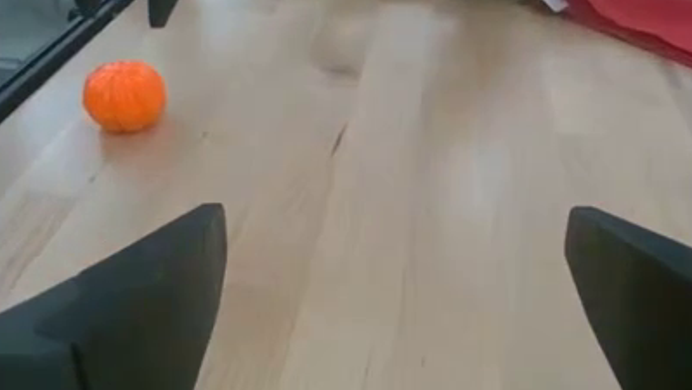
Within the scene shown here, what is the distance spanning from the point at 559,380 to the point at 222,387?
14.4 centimetres

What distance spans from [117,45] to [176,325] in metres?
0.431

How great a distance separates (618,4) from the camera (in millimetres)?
507

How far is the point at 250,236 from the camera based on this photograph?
30.7cm

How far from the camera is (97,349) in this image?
0.066 metres

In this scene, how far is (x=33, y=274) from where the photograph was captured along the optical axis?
28.4 cm

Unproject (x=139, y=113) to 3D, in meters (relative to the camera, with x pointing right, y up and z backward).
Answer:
(-0.134, 0.053, -0.362)

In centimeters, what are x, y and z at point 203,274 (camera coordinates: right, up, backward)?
(-2.5, -1.4, -10.2)

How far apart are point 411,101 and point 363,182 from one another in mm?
97

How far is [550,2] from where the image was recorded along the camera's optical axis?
517 mm

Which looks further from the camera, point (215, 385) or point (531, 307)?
point (531, 307)

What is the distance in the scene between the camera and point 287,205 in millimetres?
326

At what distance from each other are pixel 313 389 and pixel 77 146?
0.227m

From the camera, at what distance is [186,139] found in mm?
367

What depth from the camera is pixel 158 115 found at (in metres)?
0.374

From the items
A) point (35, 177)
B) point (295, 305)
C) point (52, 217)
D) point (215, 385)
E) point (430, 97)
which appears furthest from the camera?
point (430, 97)

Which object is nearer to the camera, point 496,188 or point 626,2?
point 496,188

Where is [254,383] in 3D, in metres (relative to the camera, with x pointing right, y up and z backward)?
(-0.039, -0.080, -0.245)

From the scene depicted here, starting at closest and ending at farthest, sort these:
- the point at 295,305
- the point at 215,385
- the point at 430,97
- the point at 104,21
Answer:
the point at 215,385
the point at 295,305
the point at 430,97
the point at 104,21

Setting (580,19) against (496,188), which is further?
(580,19)

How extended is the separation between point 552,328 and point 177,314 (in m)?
0.223

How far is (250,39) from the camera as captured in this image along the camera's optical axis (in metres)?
0.471

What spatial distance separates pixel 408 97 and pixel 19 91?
0.282 metres
